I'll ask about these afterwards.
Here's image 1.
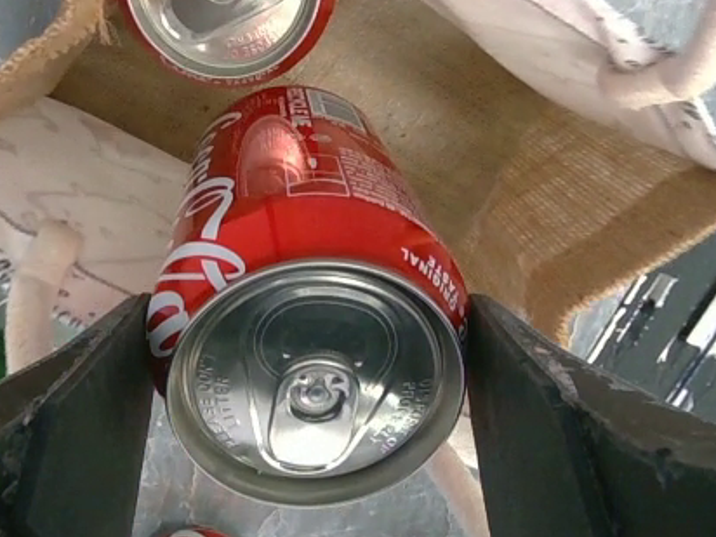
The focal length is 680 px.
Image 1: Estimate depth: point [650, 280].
376 millimeters
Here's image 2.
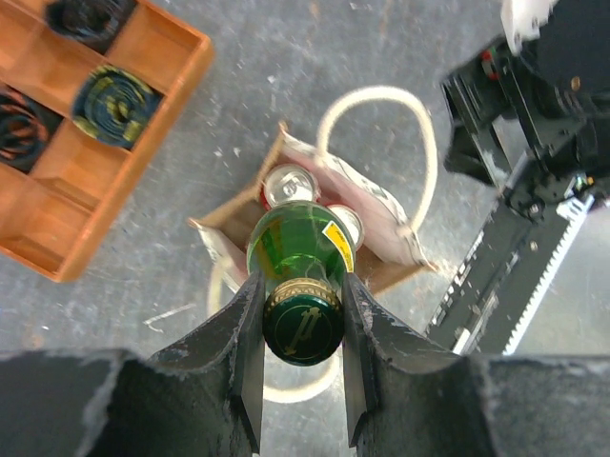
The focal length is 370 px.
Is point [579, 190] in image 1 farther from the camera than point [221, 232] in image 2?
no
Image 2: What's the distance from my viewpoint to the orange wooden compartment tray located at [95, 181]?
476 millimeters
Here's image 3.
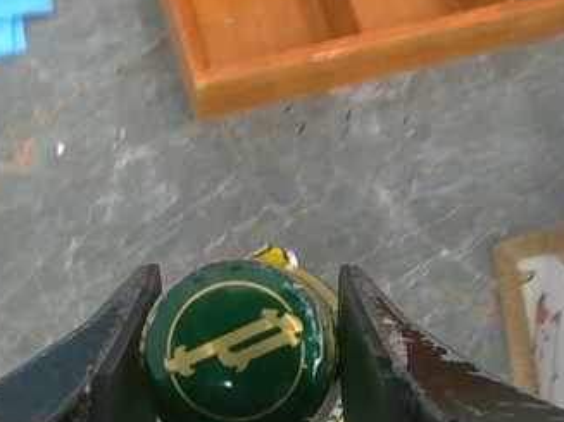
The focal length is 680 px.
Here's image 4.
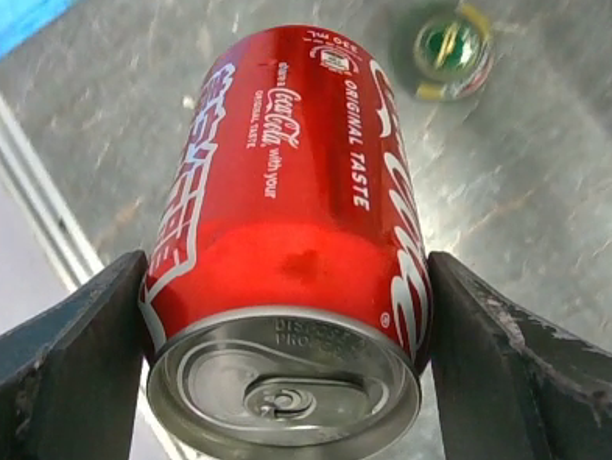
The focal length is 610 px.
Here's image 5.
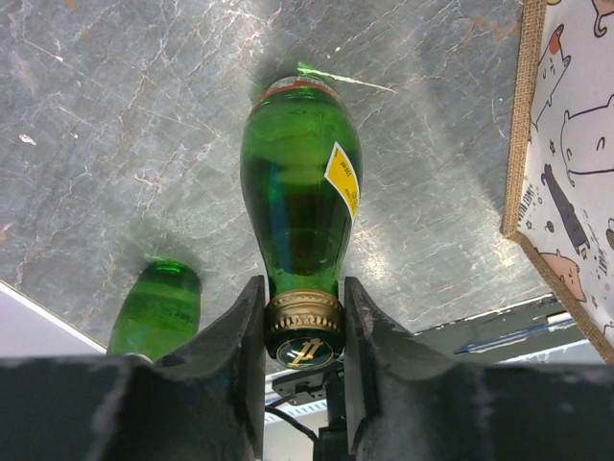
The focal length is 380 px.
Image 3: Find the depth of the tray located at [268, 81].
336 millimeters
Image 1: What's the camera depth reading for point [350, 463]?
132 millimeters
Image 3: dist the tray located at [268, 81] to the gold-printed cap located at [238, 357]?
242 millimeters
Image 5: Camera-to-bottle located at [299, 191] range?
147 millimeters
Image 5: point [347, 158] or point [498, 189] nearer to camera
point [347, 158]
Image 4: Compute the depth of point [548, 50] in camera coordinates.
430 millimeters
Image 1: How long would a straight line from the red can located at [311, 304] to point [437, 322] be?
23 millimeters
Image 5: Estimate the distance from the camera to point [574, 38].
202 millimeters
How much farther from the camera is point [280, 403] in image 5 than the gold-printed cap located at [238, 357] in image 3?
434 millimeters
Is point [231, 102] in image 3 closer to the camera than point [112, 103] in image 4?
yes
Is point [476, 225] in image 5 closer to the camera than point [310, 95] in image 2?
yes
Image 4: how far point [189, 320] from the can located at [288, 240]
23 millimeters
